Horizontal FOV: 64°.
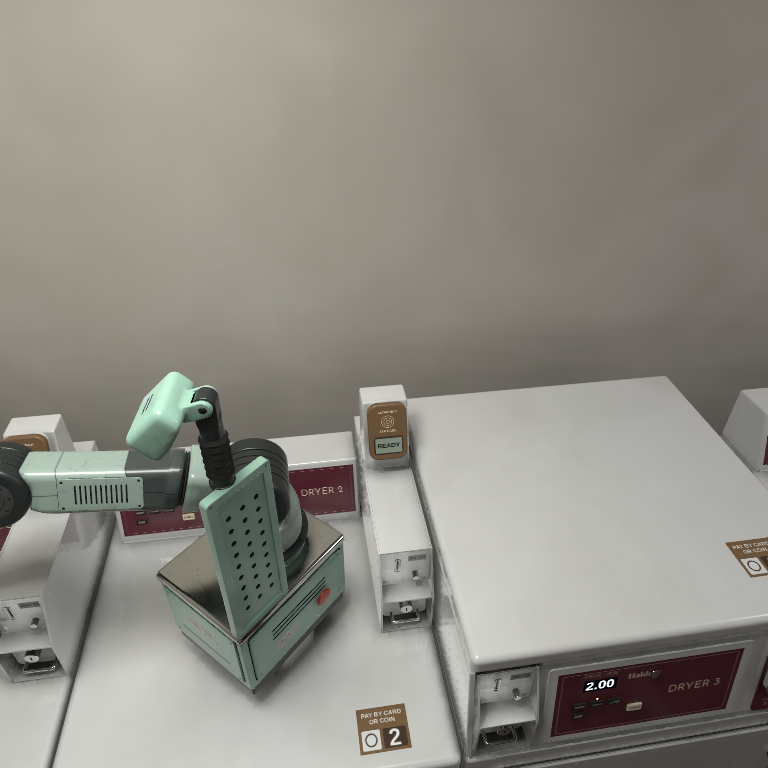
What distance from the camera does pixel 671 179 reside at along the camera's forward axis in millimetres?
1421

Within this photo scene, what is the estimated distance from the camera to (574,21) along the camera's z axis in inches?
46.95

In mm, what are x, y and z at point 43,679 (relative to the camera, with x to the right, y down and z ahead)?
(-629, 546, 1127)

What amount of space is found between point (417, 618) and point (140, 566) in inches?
24.12

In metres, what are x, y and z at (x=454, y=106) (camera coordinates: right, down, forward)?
(0.145, -0.570, 1.253)

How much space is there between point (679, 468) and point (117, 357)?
4.260 feet

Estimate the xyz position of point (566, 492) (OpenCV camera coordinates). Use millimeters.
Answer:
(360, 214, 1201)

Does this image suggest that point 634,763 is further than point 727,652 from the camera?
Yes

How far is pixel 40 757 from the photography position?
40.17 inches

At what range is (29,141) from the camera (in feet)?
3.853

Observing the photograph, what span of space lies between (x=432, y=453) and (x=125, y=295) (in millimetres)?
781

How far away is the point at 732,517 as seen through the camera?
1.151 meters

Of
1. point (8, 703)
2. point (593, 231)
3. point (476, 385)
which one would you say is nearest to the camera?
point (8, 703)

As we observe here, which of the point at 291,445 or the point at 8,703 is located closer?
the point at 8,703

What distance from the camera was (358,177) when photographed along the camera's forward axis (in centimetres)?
131.0

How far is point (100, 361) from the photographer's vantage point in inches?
58.29

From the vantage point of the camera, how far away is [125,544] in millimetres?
1375

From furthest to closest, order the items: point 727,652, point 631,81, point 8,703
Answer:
point 631,81 > point 8,703 > point 727,652

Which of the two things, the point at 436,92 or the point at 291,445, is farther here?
the point at 291,445

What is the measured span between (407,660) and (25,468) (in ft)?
2.449

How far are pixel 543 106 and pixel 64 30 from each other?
923 mm

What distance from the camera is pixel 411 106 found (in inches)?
48.84

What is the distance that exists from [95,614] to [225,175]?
36.85 inches
